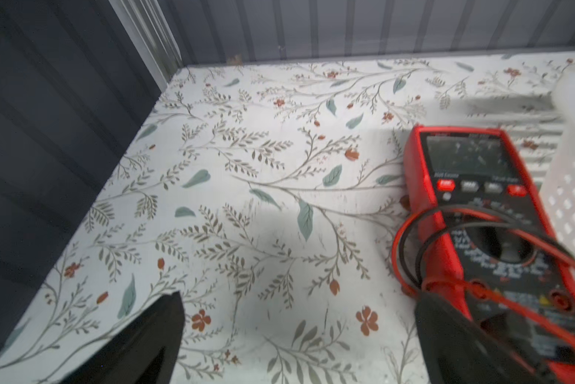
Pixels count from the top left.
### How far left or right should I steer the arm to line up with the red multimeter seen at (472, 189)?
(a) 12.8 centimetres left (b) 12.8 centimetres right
(b)

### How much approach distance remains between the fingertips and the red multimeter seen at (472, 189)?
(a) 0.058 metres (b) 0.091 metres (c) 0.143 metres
(b)

